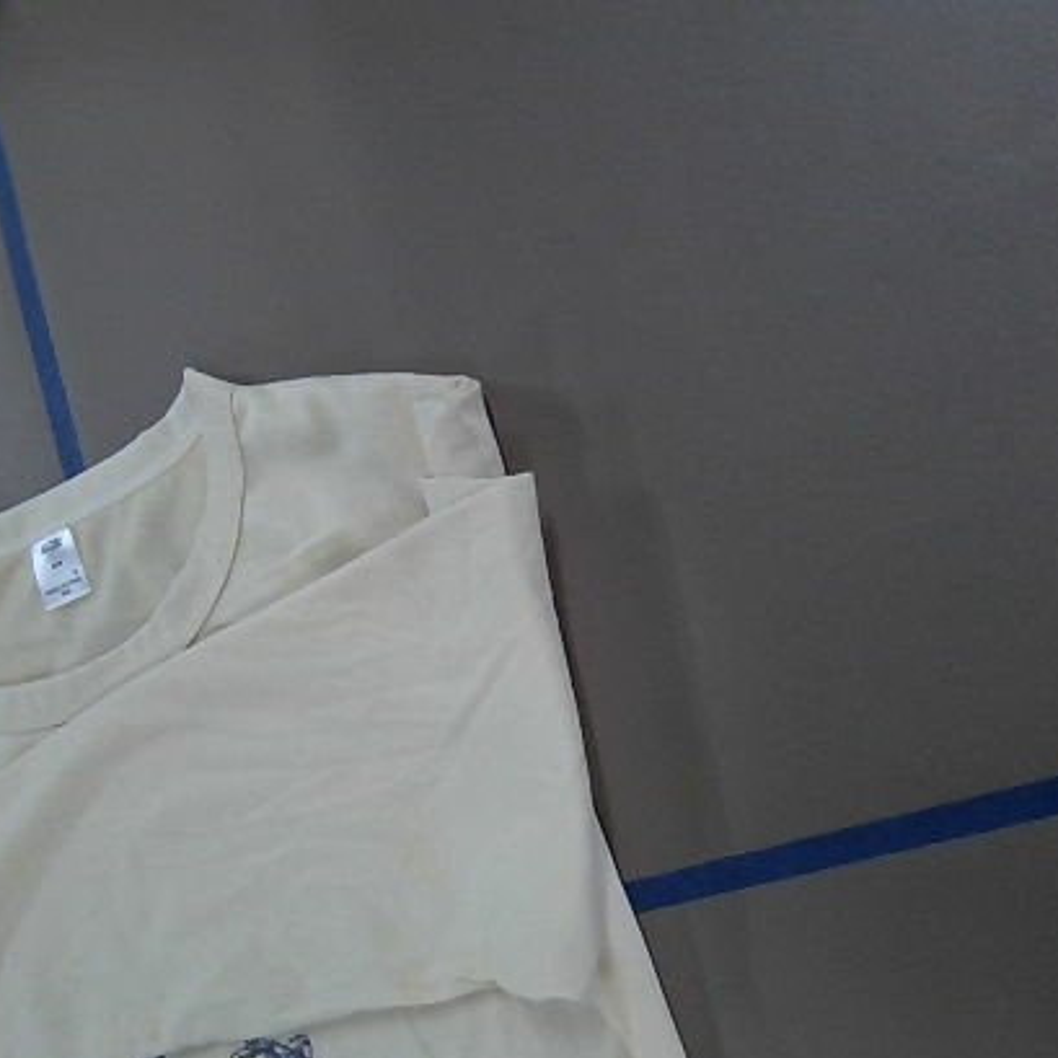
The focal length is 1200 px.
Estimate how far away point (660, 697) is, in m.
0.355
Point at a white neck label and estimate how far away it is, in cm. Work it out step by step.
Position in the image: (63, 583)
Edge pixels: (46, 540), (69, 601)
Apparent size = √((69 - 46)² + (601 - 540)²) = 65 px
Physical size ≈ 2.4 cm
Distance from the camera = focal length × physical size / apparent size = 1200 × 2.4 / 65 = 44.3 cm
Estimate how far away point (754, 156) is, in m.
0.343
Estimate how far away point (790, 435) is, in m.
0.340
